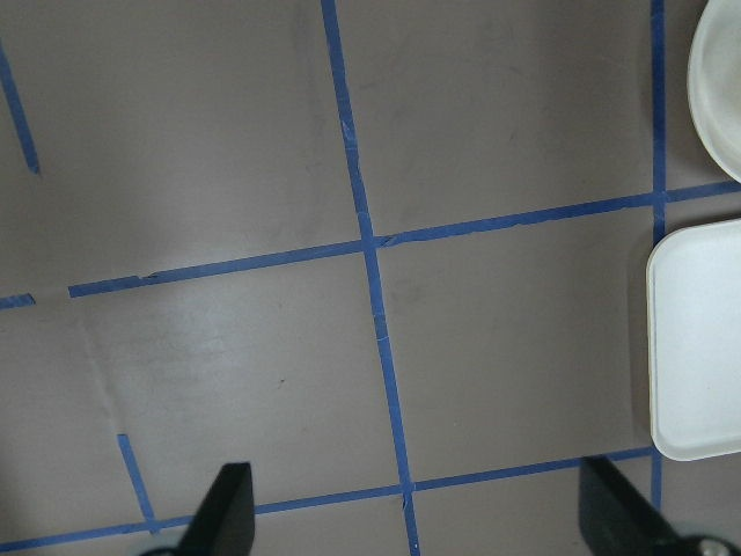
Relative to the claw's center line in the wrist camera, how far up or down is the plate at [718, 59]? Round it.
Up 0.20 meters
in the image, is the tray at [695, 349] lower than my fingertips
No
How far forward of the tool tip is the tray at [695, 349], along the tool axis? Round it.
About 0.31 meters
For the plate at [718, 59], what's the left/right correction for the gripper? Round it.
Right 0.25 meters
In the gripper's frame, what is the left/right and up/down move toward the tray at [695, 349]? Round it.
Right 0.27 meters and down 0.03 meters
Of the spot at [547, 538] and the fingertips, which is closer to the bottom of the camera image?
The spot at [547, 538]
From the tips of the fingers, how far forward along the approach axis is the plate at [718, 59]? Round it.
About 0.26 meters
